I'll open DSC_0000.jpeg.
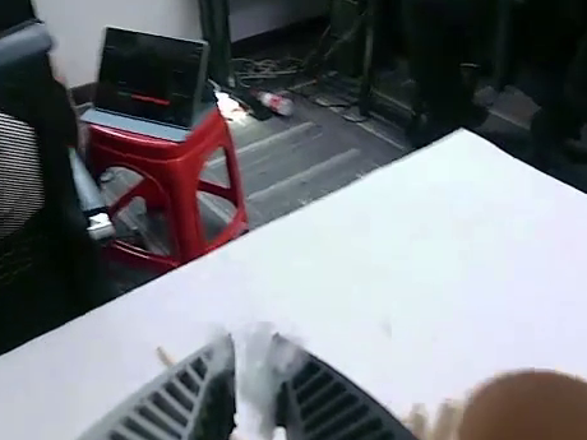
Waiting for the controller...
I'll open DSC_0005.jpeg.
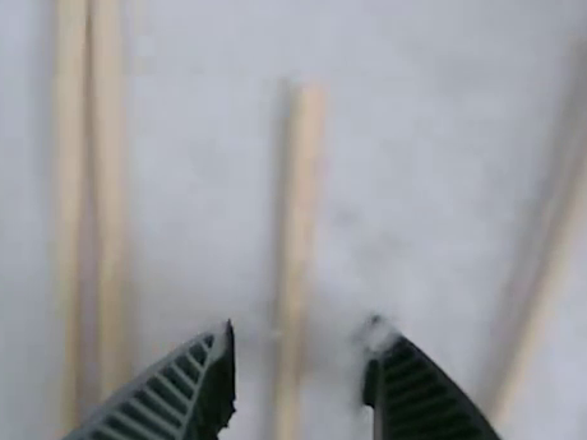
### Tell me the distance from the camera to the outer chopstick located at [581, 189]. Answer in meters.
0.11

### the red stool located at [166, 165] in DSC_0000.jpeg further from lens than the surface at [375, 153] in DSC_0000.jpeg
No.

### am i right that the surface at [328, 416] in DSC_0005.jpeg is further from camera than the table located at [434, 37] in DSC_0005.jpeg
Yes.

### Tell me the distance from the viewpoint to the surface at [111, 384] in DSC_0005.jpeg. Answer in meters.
0.13

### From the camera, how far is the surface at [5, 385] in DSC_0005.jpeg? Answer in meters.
0.13

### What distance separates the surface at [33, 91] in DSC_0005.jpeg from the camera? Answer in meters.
0.11

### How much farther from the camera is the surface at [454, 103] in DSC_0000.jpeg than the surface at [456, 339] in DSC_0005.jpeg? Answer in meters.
1.84

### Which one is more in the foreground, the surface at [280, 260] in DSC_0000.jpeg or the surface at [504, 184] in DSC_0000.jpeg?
surface at [280, 260] in DSC_0000.jpeg

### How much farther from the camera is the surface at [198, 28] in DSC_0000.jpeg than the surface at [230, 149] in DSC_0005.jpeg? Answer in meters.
2.24

